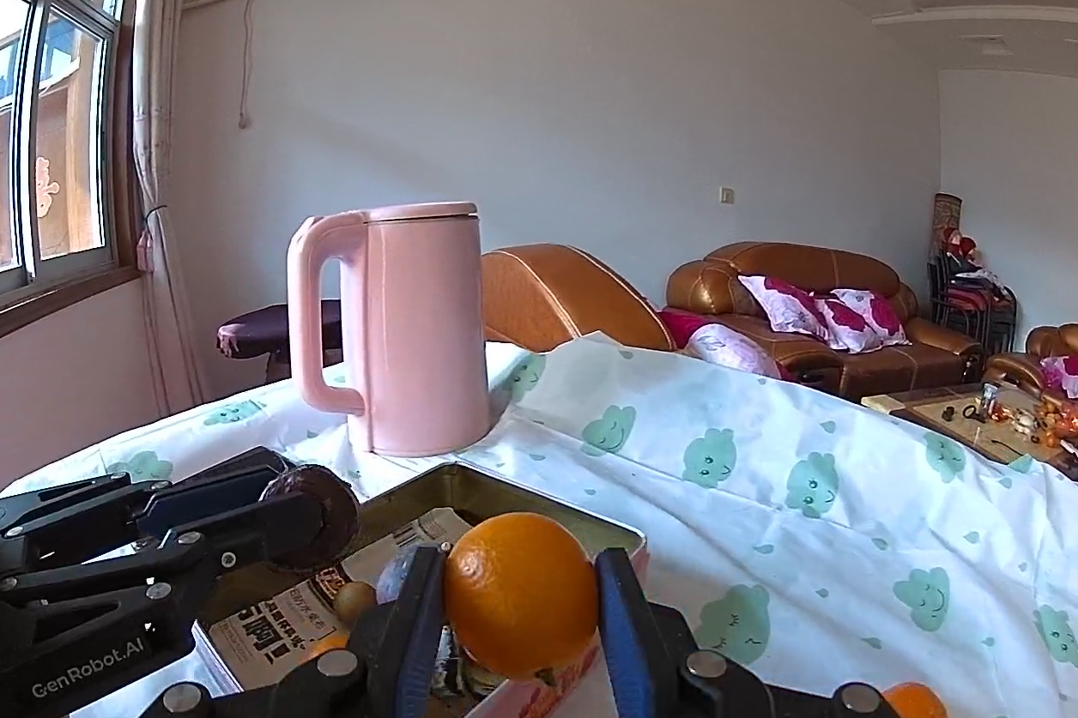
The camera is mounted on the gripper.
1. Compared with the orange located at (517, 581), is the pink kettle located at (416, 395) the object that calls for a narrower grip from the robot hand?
No.
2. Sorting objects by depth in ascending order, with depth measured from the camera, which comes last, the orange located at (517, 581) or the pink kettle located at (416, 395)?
The pink kettle.
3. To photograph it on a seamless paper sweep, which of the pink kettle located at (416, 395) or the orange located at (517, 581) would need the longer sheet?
The pink kettle.
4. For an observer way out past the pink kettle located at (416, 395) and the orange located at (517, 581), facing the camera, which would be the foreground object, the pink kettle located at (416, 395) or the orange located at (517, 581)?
The pink kettle.
